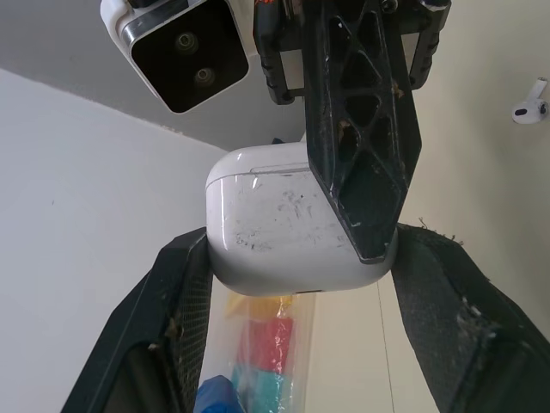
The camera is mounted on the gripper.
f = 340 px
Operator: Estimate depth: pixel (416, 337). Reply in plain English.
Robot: Estimated at 0.081 m.
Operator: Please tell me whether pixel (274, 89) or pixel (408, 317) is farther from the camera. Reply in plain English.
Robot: Looks like pixel (274, 89).
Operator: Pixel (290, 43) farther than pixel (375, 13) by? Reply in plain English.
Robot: About 0.028 m further away.
